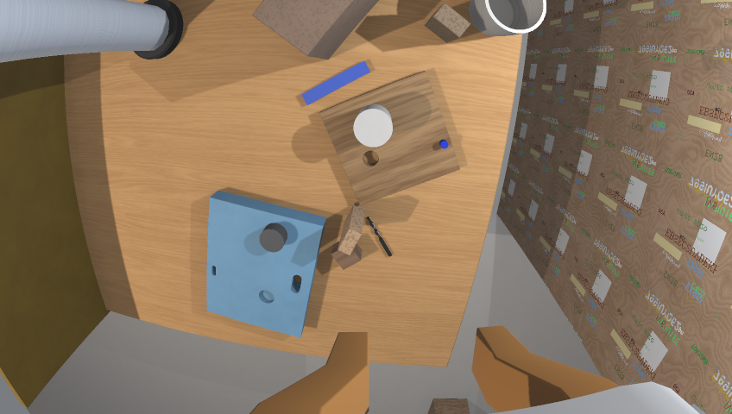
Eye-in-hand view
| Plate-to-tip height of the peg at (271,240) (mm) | 21 |
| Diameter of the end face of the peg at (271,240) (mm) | 35 |
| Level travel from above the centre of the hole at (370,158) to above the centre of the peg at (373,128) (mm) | 49 |
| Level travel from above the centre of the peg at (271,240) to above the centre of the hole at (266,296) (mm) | 114 |
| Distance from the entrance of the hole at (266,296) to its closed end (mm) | 8 |
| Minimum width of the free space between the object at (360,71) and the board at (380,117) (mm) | 15 |
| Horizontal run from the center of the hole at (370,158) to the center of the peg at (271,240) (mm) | 169 |
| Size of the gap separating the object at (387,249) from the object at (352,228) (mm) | 8 |
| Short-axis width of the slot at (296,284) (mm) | 14 |
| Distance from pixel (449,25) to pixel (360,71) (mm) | 133 |
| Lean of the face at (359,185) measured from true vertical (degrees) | 90 |
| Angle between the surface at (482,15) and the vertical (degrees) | 1 |
